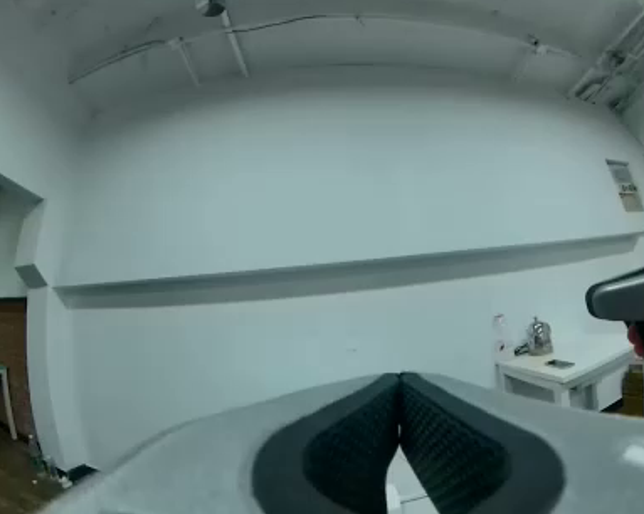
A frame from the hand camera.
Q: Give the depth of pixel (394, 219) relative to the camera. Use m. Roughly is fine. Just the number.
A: 1.44
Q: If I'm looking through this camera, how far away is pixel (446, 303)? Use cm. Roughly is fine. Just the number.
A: 140
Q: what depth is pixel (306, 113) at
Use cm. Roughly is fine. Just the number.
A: 173
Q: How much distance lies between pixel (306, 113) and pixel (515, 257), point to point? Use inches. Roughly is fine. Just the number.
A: 71
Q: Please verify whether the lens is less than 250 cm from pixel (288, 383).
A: Yes.
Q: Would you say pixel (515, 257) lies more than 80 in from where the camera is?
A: No.
